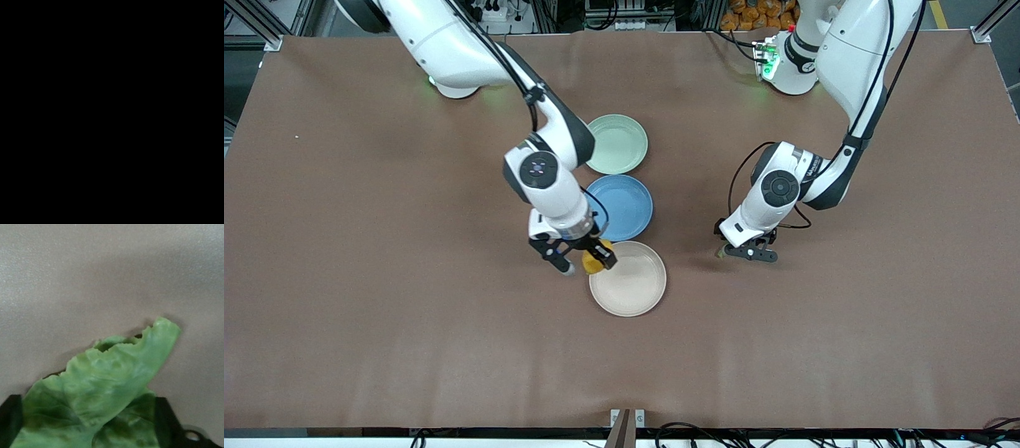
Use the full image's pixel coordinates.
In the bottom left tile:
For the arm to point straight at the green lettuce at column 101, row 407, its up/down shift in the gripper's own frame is 16 millimetres up.
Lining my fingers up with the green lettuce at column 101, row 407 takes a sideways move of 9 millimetres to the right.
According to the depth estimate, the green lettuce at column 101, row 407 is 132 millimetres from the camera.
